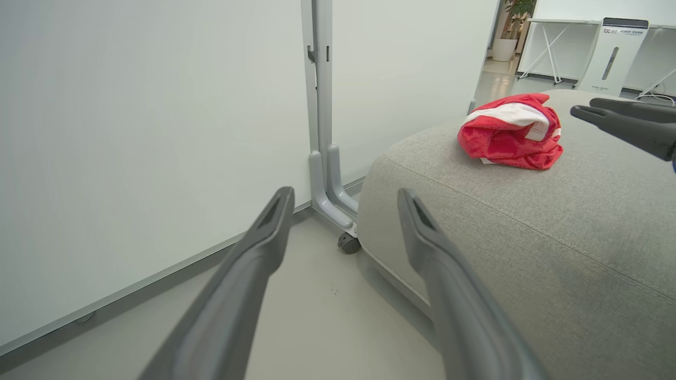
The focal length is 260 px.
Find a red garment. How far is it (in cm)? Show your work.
Pixel: (510, 132)
Opposite edges: (510, 96), (510, 165)
Size in the image = 165 − 96 = 69 px
True size ≈ 10.3 cm
Distance from the camera = focal length × true size / size in the image = 260 × 10.3 / 69 = 38.8 cm
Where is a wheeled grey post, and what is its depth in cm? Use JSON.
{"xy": [324, 132], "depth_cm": 72.4}
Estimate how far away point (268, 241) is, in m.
0.079
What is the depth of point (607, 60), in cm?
224.3
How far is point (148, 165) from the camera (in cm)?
46.5
